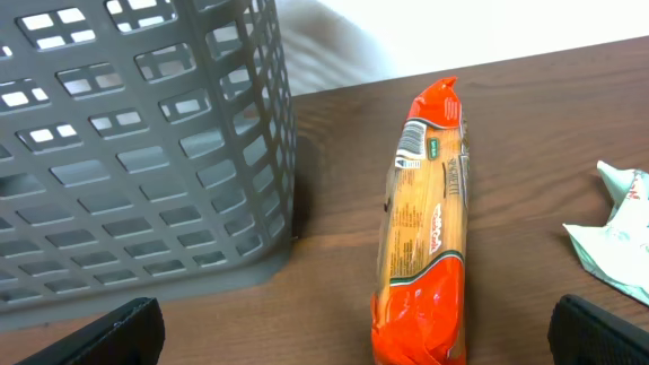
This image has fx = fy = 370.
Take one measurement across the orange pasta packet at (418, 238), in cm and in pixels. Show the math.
Physical span ≈ 6.0 cm
Opposite edges: (380, 238), (465, 239)
Apparent span = √((465 − 380)² + (239 − 238)²) = 85 px
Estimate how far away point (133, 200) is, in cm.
21.2
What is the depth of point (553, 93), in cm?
46.9
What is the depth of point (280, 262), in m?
0.307
